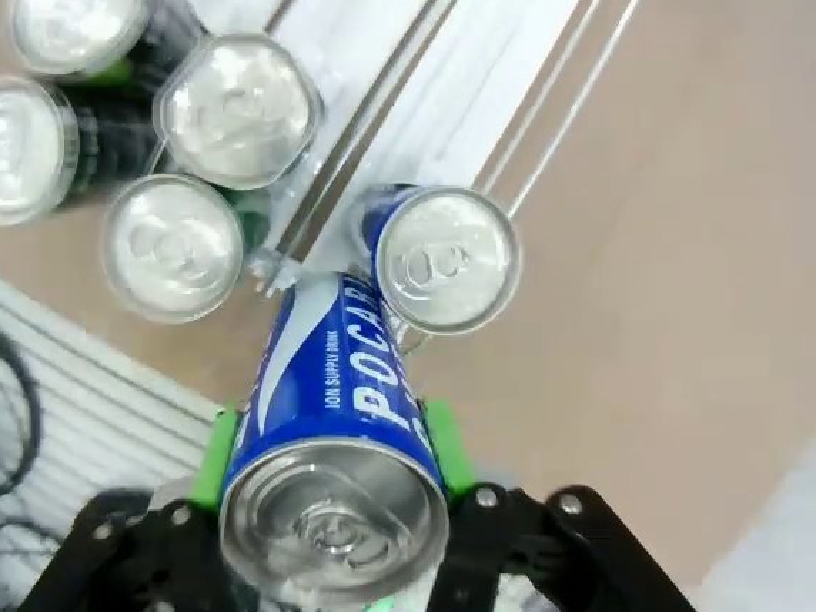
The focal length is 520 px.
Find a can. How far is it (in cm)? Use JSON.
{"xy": [335, 512], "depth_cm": 10.6}
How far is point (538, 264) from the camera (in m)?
0.325
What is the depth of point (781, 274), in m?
0.343
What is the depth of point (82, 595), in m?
0.074
